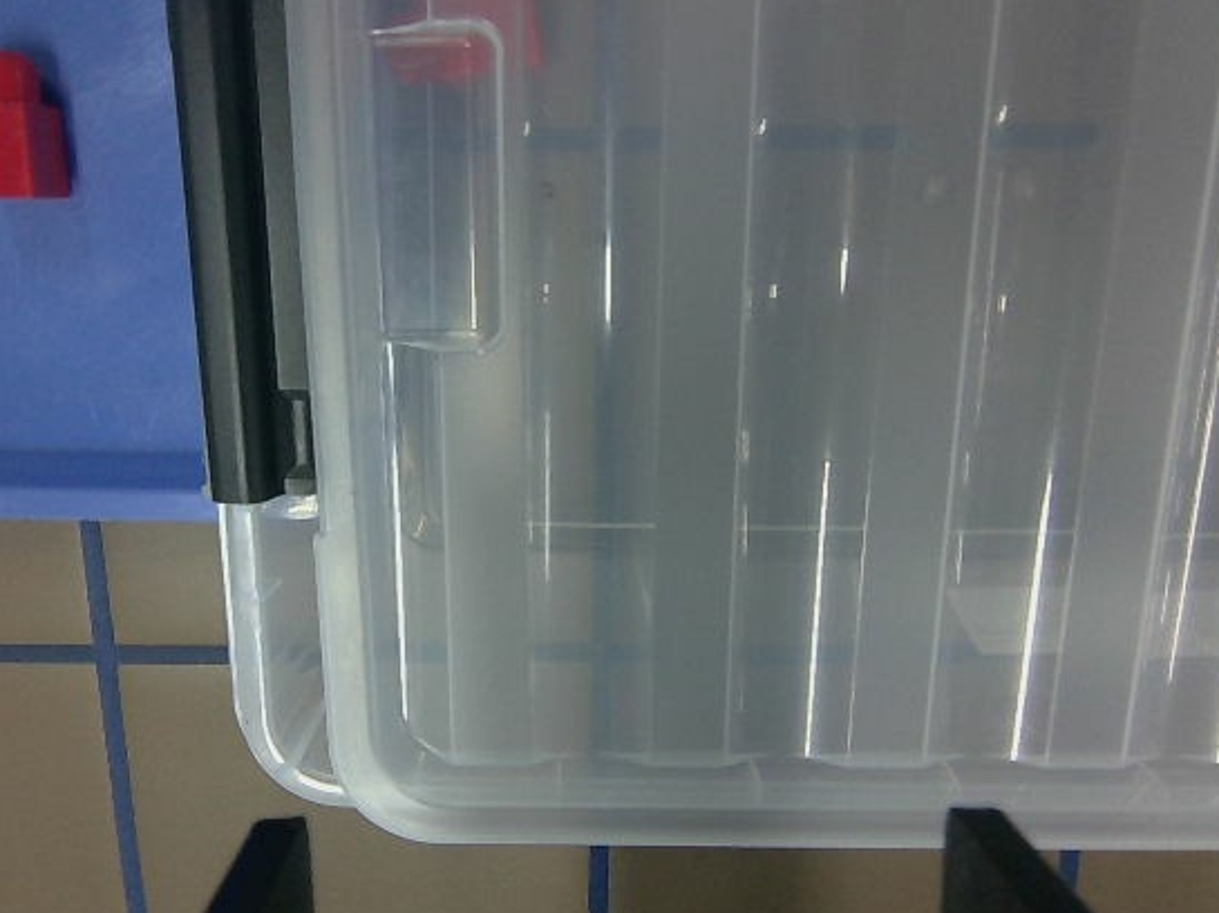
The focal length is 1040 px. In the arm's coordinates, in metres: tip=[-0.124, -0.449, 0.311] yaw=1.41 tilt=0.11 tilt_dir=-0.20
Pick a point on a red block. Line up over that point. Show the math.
Red block: at (10, 151)
Spot straight below the gripper: (574, 432)
Error right in the picture ≈ -0.223 m
Error up in the picture ≈ 0.127 m
Picture right, in the arm's axes = (cos(yaw), sin(yaw)) = (cos(1.41), sin(1.41)) = (0.160, 0.987)
Picture up, in the arm's axes = (-sin(yaw), cos(yaw)) = (-0.987, 0.160)
Move = error right × picture right + error up × picture up = -0.223 × (0.160, 0.987) + 0.127 × (-0.987, 0.160) = (-0.161, -0.200) m
Goal = tip + move = (-0.124, -0.449) + (-0.161, -0.200) = (-0.285, -0.649) m
Length of the move = √((-0.161)² + (-0.200)²) = 0.257 m
Already lined up (within 0.02 m)? 0.257 ≥ 0.02, so no
